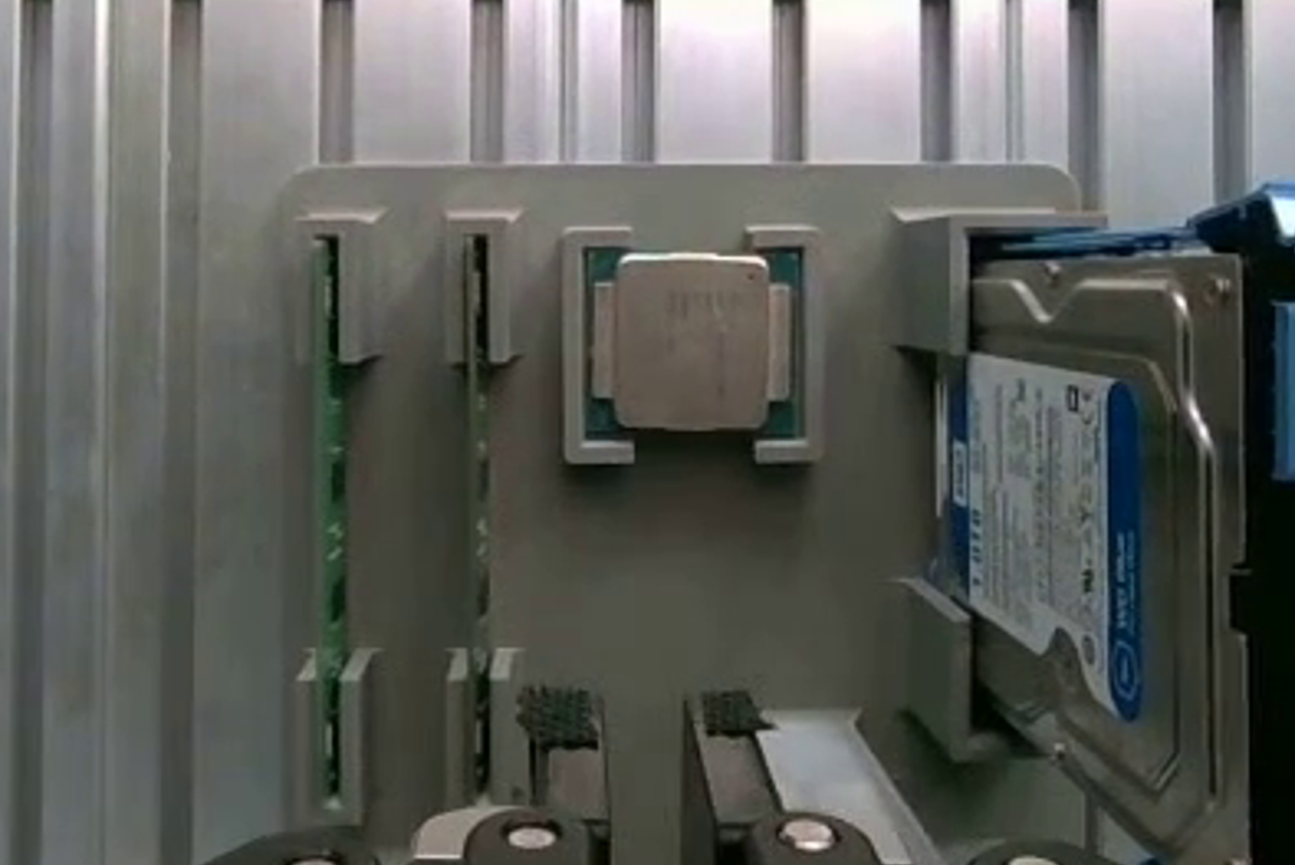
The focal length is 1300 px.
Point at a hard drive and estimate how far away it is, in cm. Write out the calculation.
Pixel: (1096, 393)
Edge pixels: (1088, 261), (1093, 794)
Size in pixels = sqrt((1093 - 1088)^2 + (794 - 261)^2) = 533 px
True size ≈ 9.8 cm
Distance from the camera = focal length * true size / size in pixels = 1300 * 9.8 / 533 = 23.9 cm
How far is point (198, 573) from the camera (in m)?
0.336
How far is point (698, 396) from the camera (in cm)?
32.0
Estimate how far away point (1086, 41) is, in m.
0.351
